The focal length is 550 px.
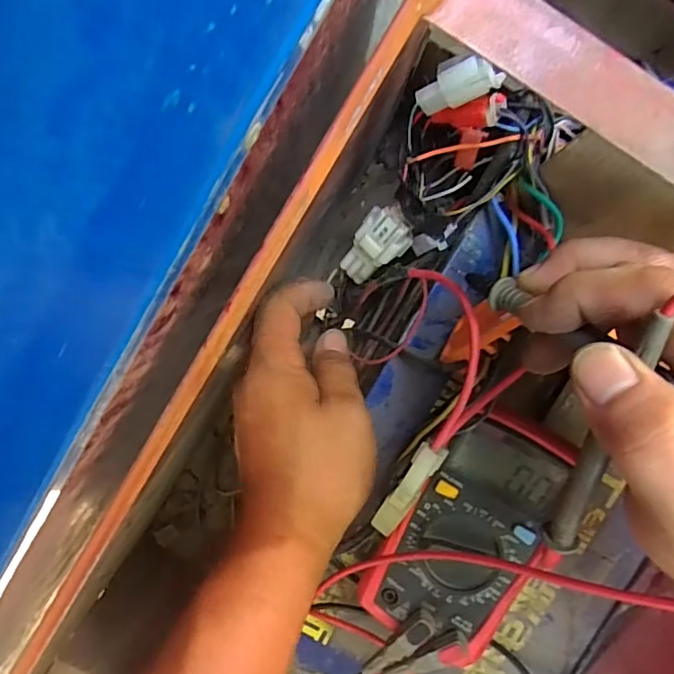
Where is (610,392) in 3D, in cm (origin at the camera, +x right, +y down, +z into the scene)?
(8.2, 1.7, 16.6)

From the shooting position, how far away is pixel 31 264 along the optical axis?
0.09 meters

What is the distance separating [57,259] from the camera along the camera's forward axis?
9.5 cm

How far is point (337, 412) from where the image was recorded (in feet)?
0.89

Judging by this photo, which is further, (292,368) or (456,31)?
(292,368)

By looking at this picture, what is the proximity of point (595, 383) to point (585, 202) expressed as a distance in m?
0.14

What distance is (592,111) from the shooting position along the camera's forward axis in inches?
7.40

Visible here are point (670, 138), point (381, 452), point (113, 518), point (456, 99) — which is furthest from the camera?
point (381, 452)

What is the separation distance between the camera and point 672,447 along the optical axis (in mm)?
152

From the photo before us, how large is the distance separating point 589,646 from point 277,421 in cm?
23.3

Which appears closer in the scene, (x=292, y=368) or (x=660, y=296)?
(x=660, y=296)

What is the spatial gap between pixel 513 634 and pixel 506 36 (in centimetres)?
31.1

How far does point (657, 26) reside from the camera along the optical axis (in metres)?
0.28

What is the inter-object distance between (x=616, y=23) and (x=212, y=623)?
34.1 centimetres

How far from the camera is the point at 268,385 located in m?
0.27

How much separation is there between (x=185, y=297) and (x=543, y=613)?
277mm

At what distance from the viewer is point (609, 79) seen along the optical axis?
18.7 cm

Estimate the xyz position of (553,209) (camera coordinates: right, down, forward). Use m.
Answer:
(0.108, -0.064, 0.276)

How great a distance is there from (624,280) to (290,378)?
155mm

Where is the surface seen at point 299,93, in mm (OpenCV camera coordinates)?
(-13, -84, 190)

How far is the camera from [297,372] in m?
0.27

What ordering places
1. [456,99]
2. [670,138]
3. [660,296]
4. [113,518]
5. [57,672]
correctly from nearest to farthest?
[660,296] < [670,138] < [113,518] < [456,99] < [57,672]

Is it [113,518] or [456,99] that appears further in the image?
[456,99]
